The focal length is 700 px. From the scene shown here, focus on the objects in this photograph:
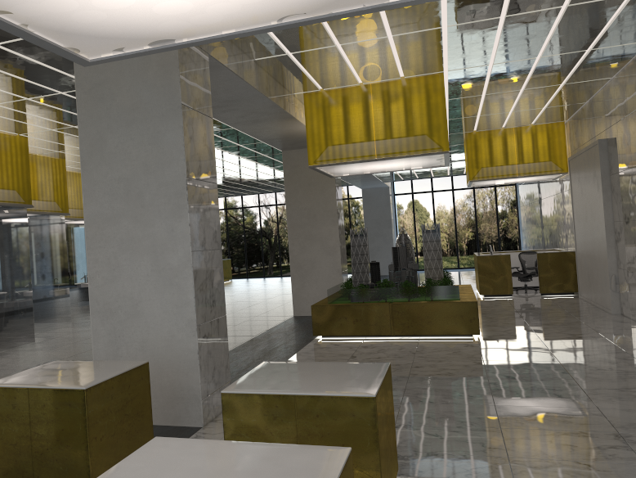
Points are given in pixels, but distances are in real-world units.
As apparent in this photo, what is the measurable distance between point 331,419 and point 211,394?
13.7ft

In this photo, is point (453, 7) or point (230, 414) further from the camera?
point (453, 7)

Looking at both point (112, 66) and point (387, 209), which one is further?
point (387, 209)

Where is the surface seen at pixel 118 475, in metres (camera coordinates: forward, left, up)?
(3.78, 1.10, -1.33)

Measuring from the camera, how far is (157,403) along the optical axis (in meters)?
9.39

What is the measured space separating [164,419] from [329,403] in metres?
4.25

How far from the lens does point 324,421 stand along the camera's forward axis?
590cm

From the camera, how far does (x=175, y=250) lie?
9.33m

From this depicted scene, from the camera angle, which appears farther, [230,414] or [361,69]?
[361,69]

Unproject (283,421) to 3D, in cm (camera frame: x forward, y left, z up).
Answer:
(596, 30, -153)

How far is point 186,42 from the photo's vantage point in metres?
5.79

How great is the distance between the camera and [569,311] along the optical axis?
853 inches

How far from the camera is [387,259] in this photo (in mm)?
45057

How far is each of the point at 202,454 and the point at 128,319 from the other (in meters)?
5.60

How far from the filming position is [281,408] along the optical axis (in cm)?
596

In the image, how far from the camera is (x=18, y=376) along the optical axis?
6885 millimetres

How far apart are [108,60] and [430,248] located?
1434 cm

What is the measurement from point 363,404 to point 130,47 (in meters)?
3.51

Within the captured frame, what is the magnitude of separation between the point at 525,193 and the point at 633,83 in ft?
82.1

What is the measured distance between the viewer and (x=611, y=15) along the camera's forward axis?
13.5 m

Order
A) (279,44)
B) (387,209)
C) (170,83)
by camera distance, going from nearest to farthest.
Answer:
(170,83) < (279,44) < (387,209)

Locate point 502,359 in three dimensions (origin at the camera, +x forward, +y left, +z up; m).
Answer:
(14.09, -3.25, -2.22)

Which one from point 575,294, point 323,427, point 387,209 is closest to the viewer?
point 323,427
